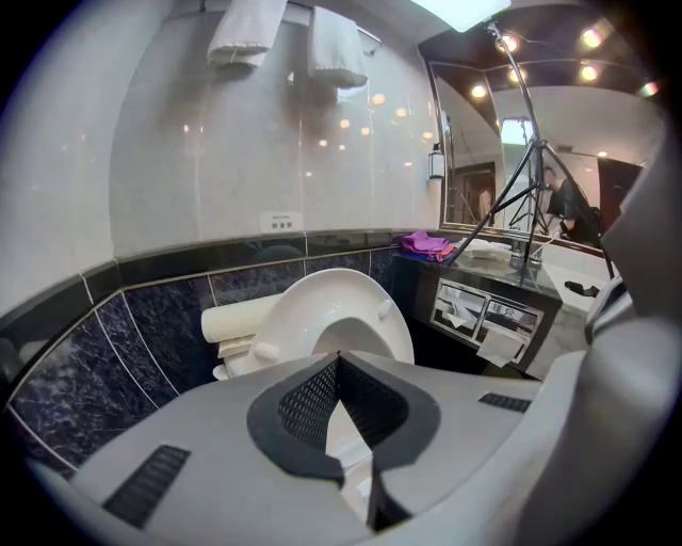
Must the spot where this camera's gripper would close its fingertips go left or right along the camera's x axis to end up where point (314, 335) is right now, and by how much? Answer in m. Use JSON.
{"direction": "left", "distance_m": 0.037}

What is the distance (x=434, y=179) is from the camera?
57.2cm

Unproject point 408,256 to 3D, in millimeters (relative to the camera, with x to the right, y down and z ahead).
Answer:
(258, -54, 551)

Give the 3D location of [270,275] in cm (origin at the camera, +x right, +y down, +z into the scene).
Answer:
(-16.1, 1.0, 37.4)

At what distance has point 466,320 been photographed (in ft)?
1.274

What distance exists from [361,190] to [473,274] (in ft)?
1.306

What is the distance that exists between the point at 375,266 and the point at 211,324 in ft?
1.626

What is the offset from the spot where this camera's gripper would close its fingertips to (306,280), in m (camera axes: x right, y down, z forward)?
(-0.051, -0.040, 0.112)

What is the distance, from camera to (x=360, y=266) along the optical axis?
51.7cm

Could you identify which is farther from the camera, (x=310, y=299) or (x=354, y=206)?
(x=354, y=206)

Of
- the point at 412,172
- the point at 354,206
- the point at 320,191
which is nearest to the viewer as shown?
the point at 320,191

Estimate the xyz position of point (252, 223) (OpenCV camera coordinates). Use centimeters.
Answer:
(-18.6, -10.6, 32.3)

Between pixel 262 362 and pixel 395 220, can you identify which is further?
pixel 395 220

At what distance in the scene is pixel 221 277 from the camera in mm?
315

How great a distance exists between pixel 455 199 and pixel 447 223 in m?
0.160

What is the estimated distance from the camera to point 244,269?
33.9 centimetres

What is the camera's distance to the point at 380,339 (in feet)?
0.823

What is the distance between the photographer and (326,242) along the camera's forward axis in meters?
0.428

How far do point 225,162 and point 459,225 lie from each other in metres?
0.954

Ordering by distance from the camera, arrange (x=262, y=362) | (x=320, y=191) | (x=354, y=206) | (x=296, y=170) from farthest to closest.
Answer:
(x=354, y=206) → (x=320, y=191) → (x=296, y=170) → (x=262, y=362)

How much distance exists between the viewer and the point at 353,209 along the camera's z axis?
44.8 cm

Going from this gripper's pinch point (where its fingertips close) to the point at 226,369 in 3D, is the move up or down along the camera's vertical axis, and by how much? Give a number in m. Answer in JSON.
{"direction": "down", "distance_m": 0.146}

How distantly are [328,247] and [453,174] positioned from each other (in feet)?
2.699

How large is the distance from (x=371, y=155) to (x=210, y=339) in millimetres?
634

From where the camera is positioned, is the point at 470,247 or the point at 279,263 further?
the point at 470,247

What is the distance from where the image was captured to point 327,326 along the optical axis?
0.215 metres

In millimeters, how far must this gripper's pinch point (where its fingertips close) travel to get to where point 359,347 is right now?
161
